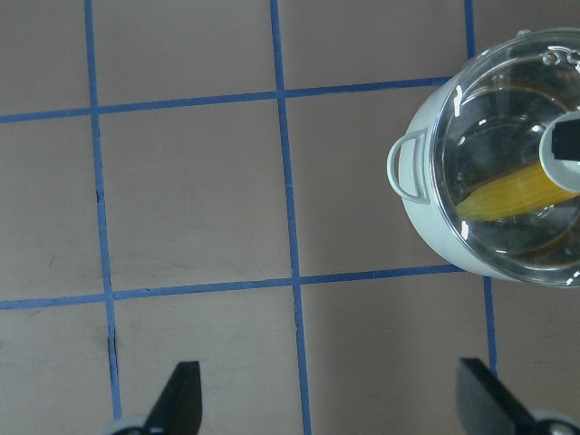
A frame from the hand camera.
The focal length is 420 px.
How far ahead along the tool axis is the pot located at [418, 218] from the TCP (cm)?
30.7 centimetres.
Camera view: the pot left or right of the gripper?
Right.
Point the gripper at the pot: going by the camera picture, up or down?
Up.
